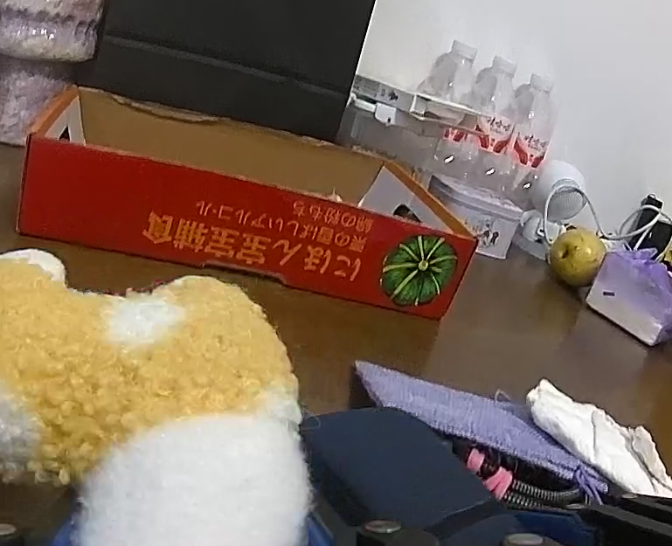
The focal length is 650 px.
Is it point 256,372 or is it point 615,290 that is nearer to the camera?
point 256,372

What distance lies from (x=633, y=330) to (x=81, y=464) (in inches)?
27.04

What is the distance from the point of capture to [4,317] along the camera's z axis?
0.433ft

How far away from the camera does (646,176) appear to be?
0.948 meters

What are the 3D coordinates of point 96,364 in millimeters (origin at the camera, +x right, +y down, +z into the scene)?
(-50, 19, 130)

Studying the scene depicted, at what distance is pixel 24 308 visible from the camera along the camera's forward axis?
0.442ft

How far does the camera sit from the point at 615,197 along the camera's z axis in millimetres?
949

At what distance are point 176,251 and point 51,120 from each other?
0.141 meters

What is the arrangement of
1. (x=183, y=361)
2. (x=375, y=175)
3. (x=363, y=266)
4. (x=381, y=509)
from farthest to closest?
(x=375, y=175) → (x=363, y=266) → (x=381, y=509) → (x=183, y=361)

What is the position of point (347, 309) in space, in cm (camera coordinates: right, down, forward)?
(0.8, 2.6, 46.8)

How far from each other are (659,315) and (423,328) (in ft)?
1.157

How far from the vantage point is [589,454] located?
0.325 m

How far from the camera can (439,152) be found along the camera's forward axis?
30.61 inches

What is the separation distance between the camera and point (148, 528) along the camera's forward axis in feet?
0.348

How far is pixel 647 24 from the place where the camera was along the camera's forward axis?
84.4cm

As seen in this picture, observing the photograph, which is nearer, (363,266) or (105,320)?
(105,320)

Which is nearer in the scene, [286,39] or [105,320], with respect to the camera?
[105,320]

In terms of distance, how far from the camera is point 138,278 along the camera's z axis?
403mm

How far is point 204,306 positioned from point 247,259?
0.301 m

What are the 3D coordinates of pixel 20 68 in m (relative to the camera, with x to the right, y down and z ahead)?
(-0.295, -0.207, 0.559)

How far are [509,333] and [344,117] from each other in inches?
11.38

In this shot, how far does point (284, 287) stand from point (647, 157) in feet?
2.426

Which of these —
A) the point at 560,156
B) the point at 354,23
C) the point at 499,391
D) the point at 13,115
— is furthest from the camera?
the point at 560,156
